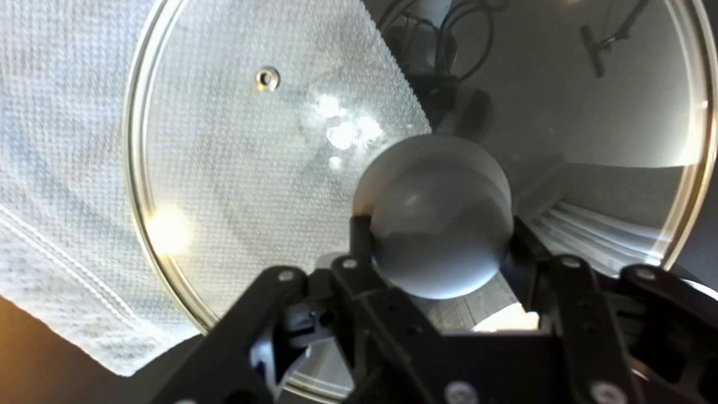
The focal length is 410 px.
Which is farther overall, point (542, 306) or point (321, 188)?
point (321, 188)

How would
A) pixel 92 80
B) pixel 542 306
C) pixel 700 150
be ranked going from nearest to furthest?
pixel 542 306, pixel 700 150, pixel 92 80

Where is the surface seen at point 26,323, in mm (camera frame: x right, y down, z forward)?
(-264, 95, 324)

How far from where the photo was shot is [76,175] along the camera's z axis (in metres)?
0.272

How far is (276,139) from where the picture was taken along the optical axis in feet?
0.832

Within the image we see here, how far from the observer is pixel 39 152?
263 millimetres

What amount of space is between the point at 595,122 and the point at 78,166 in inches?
12.95

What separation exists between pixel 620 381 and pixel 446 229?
7.5cm

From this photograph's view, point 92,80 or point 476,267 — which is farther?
point 92,80

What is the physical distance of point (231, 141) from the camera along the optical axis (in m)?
0.240

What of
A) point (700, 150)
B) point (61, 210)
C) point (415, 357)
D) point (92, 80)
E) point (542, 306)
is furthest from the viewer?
point (61, 210)

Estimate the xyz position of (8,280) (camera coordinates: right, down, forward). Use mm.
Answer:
(-260, 57, 304)

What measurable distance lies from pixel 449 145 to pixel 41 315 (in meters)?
0.345

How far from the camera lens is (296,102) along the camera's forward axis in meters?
0.260

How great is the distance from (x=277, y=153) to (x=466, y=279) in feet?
0.503

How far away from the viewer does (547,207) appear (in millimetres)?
272

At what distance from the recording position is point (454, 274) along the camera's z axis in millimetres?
145

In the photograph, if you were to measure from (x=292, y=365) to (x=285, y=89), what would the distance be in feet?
0.604

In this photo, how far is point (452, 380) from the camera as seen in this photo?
2.82 inches

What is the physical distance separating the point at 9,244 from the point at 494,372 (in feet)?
1.127

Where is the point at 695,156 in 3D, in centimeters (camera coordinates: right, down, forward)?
(15.5, -2.2, 19.2)

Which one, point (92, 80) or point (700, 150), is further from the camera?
point (92, 80)

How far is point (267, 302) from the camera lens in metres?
0.104
